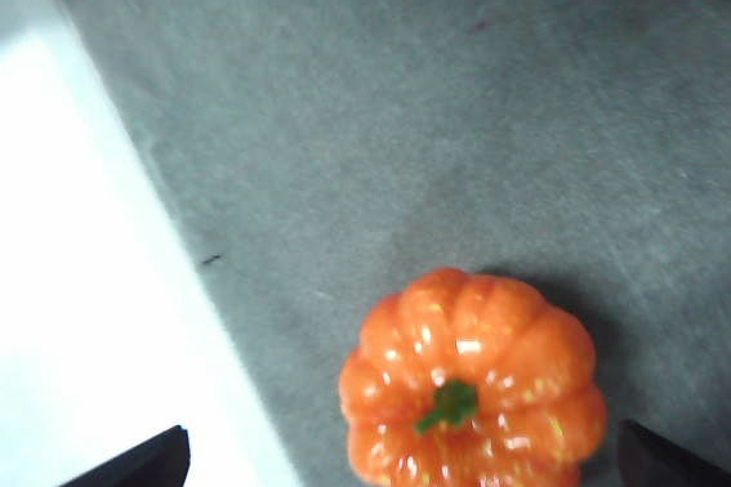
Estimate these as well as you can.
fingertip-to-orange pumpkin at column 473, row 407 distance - 1.7 in
